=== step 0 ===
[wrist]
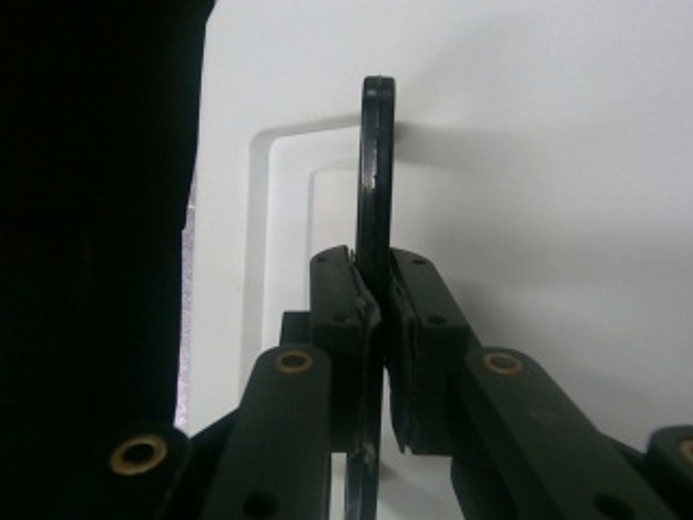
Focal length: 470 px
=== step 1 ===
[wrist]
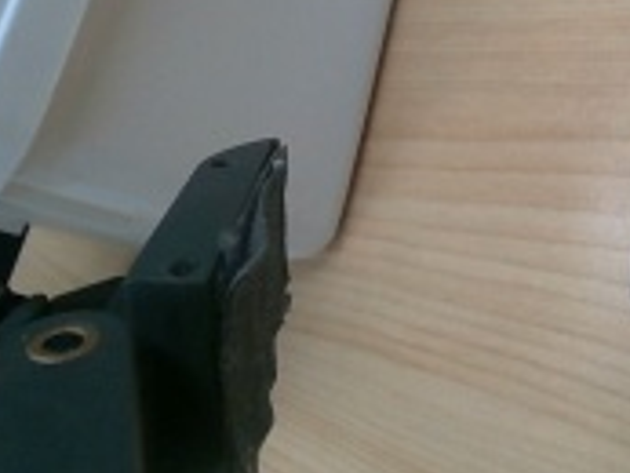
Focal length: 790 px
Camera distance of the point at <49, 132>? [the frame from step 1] 21.5 cm.
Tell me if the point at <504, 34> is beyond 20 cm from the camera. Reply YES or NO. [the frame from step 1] YES.
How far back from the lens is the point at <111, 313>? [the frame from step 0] 98.8 cm.
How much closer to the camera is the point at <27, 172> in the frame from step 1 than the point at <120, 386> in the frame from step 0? 77.5 cm.
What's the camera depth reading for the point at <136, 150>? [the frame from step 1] 23.4 cm.
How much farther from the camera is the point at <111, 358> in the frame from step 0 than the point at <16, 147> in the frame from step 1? 78.6 cm.
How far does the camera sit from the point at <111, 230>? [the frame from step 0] 97.2 cm.
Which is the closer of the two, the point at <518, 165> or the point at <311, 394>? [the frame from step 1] The point at <518, 165>.
